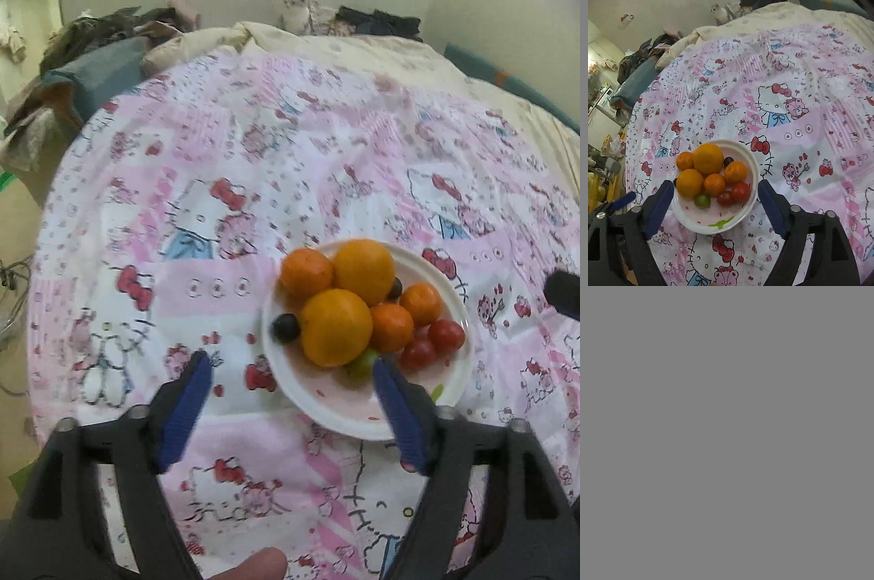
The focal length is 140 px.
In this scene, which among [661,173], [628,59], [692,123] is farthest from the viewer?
[628,59]

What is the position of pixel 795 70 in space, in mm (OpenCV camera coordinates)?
(182, -197, 306)

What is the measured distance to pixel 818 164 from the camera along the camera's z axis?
0.661ft

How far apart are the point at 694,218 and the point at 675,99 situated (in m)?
0.426

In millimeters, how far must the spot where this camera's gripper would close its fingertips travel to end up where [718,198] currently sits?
117

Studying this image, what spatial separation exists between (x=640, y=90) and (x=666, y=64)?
29.4 centimetres

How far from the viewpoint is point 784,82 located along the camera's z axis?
0.307 meters

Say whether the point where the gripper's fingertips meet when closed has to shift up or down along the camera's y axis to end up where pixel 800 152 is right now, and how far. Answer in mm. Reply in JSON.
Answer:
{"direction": "up", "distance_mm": 24}

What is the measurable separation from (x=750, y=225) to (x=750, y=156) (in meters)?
0.124

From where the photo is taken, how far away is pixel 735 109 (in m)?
0.340

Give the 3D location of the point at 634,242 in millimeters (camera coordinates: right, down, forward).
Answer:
(-45, 49, 40)

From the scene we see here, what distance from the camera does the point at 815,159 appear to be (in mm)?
206

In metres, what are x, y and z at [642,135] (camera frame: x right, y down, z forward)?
(-0.328, -0.028, 0.431)

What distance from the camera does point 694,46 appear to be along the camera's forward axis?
646 millimetres

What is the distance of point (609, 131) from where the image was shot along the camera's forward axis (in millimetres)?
1764

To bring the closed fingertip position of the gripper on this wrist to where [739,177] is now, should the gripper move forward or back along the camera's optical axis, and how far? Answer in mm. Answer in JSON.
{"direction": "forward", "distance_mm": 104}

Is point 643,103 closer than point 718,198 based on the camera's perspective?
No

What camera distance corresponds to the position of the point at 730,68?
0.435 meters

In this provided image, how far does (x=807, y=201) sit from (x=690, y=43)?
102.3 cm

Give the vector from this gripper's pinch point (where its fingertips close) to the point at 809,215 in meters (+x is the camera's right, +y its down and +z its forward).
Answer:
(0.067, 0.006, -0.058)

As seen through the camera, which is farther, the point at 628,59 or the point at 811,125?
the point at 628,59

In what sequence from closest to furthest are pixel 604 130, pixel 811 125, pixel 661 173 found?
pixel 811 125
pixel 661 173
pixel 604 130

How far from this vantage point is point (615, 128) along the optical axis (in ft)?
6.299

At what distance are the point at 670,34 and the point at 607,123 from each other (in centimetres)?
205.7

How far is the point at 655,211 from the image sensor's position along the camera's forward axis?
69 millimetres

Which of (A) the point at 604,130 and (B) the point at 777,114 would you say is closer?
(B) the point at 777,114

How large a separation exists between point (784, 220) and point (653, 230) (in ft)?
0.261
